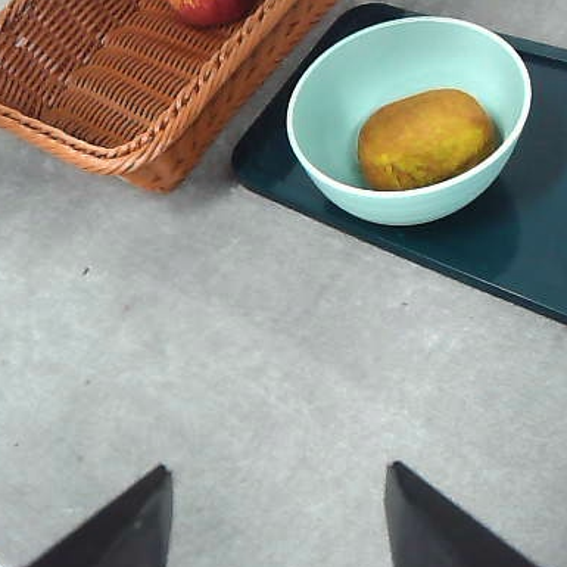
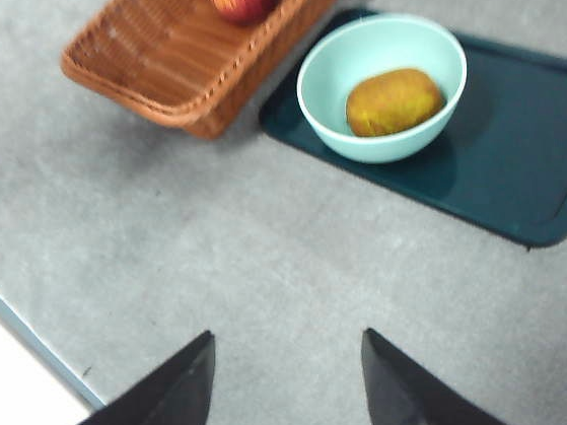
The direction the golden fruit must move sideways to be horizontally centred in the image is left.
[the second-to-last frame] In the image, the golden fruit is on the right.
